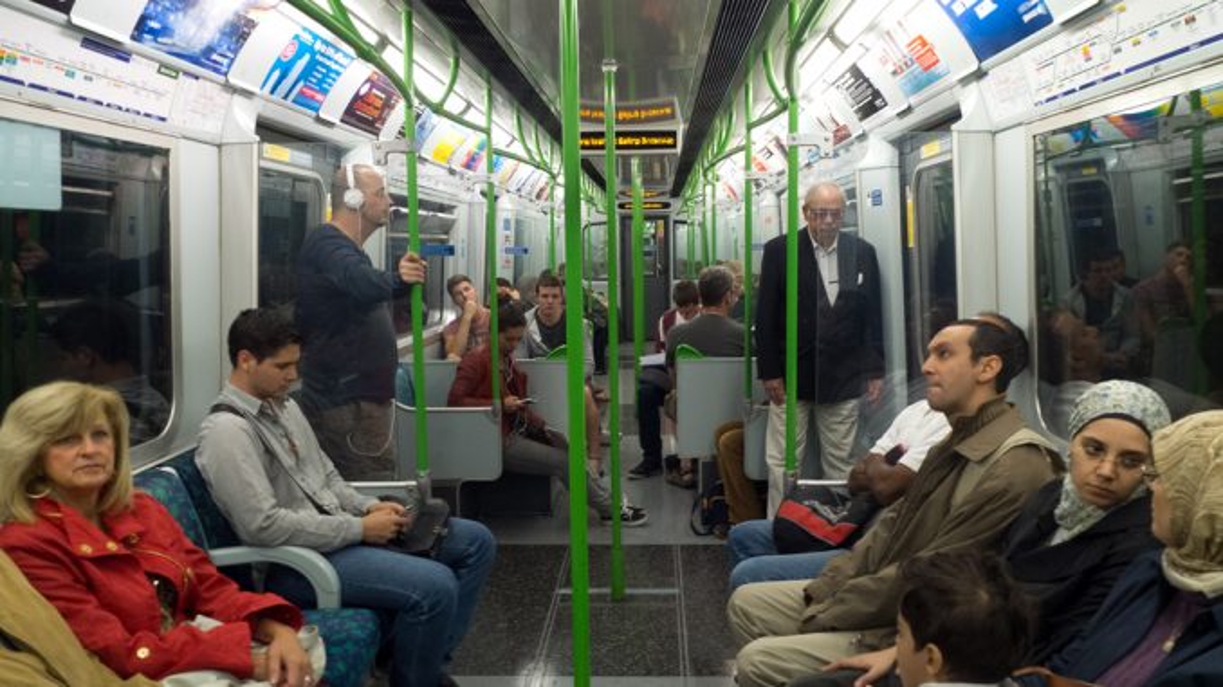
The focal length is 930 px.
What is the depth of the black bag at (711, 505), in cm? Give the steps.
Opposite edges: (718, 481), (718, 536)
Physical span ≈ 32.7 cm
Apparent span = 536 - 481 = 55 px
Distance from the camera = focal length · physical span / apparent span = 930 · 32.7 / 55 = 552.9 cm
